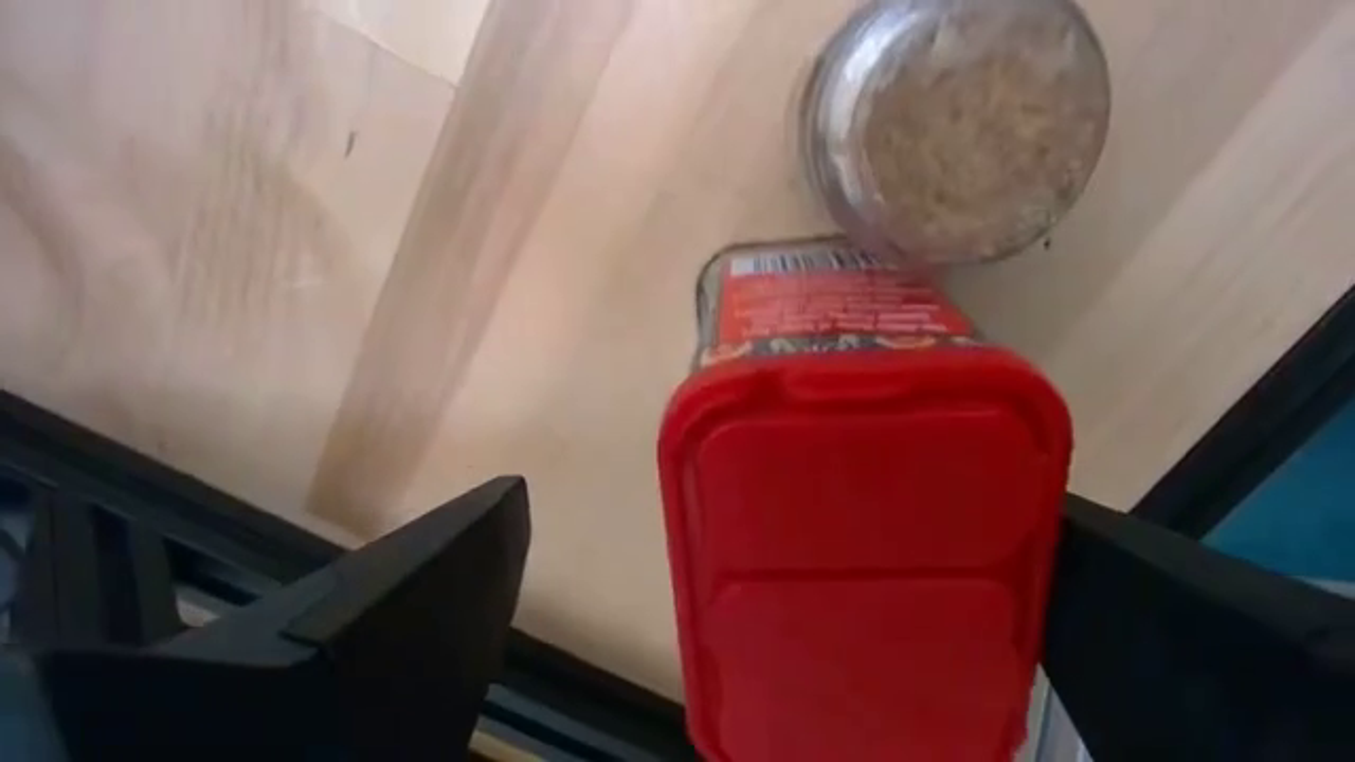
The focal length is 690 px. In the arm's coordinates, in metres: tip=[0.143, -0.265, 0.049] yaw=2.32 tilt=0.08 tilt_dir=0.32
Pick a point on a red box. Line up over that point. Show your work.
Red box: pixel (866, 553)
Where the gripper would land: (746, 507)
Offset right in the picture ≈ 0.012 m
Offset up in the picture ≈ 0.013 m (measured parallel to the ground, though from here the point appears below the landing spot)
Picture right, in the arm's axes = (cos(yaw), sin(yaw)) = (cos(2.32), sin(2.32)) = (-0.681, 0.732)
Picture up, in the arm's axes = (-sin(yaw), cos(yaw)) = (-0.732, -0.681)
Move = offset right × picture right + offset up × picture up = 0.012 × (-0.681, 0.732) + 0.013 × (-0.732, -0.681) = (-0.018, 0.000) m
Goal = tip + move = (0.143, -0.265) + (-0.018, 0.000) = (0.125, -0.265) m
Distance to move = √((-0.018)² + 0.000²) = 0.018 m
Lined up already (within 0.02 m)? 0.018 < 0.02, so yes
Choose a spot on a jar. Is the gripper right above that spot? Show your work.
Jar: pixel (958, 123)
Where the gripper would land: (746, 507)
Offset right in the picture ≈ 0.024 m
Offset up in the picture ≈ 0.057 m
Picture right, in the arm's axes = (cos(yaw), sin(yaw)) = (cos(2.32), sin(2.32)) = (-0.681, 0.732)
Picture up, in the arm's axes = (-sin(yaw), cos(yaw)) = (-0.732, -0.681)
Move = offset right × picture right + offset up × picture up = 0.024 × (-0.681, 0.732) + 0.057 × (-0.732, -0.681) = (-0.058, -0.021) m
Goal = tip + move = (0.143, -0.265) + (-0.058, -0.021) = (0.085, -0.286) m
Distance to move = √((-0.058)² + (-0.021)²) = 0.062 m
Lined up (within 0.02 m)? 0.062 ≥ 0.02, so no
